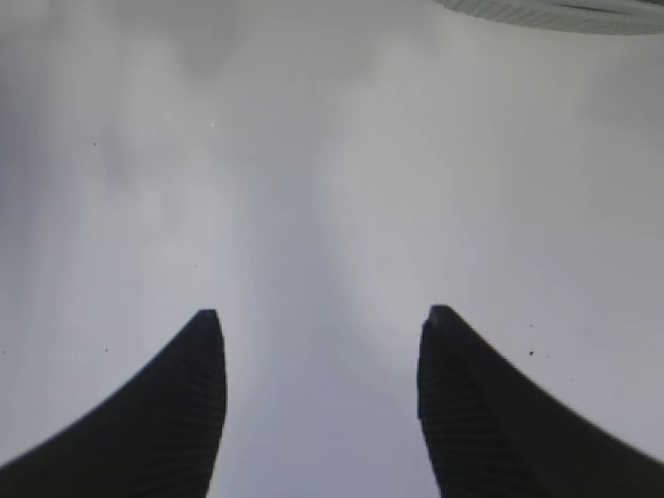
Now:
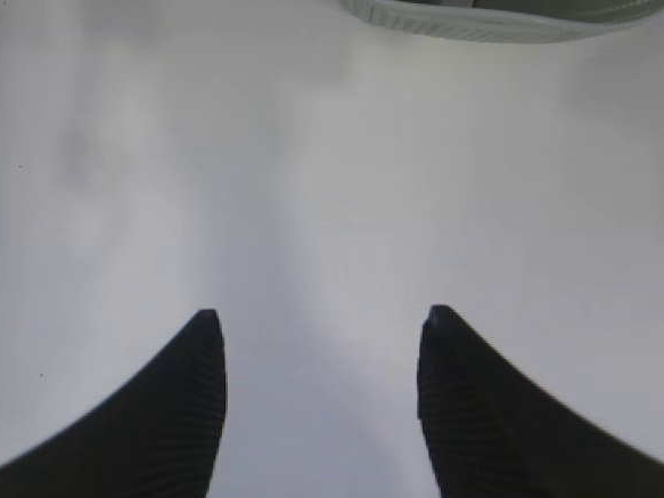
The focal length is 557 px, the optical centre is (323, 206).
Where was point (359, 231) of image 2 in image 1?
[426, 222]
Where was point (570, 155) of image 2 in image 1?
[650, 153]
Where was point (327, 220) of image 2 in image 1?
[394, 209]
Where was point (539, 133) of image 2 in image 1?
[619, 129]
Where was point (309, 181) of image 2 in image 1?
[377, 169]
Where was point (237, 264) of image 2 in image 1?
[301, 250]
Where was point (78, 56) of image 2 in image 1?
[154, 36]
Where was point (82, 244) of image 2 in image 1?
[150, 222]
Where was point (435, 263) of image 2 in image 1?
[503, 258]
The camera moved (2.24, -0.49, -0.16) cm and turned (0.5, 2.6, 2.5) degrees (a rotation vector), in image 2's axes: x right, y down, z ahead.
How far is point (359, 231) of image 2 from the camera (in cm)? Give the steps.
Same point in image 1: (426, 222)
Lens distortion: small
Without the rotation = (426, 222) rotated by (-0.5, -2.6, -2.5) degrees = (401, 223)
Parallax in x = 401 - 359 = 42 px
Pixels from centre = 401 - 323 = 78 px
Depth = (focal length · move right - pixels from centre · move ahead) / parallax = (557 · 2.24 - 78 · (-0.16)) / 42 = (1247.68 - (-12.48)) / 42 = 1260.16 / 42 = 30.0 cm
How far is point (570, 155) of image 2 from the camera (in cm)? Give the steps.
Same point in image 1: (650, 153)
Lens distortion: small
Without the rotation = (650, 153) rotated by (-0.5, -2.6, -2.5) degrees = (614, 146)
Parallax in x = 614 - 570 = 44 px
Pixels from centre = 614 - 323 = 291 px
Depth = (focal length · move right - pixels from centre · move ahead) / parallax = (557 · 2.24 - 291 · (-0.16)) / 44 = (1247.68 - (-46.56)) / 44 = 1294.24 / 44 = 29.4 cm
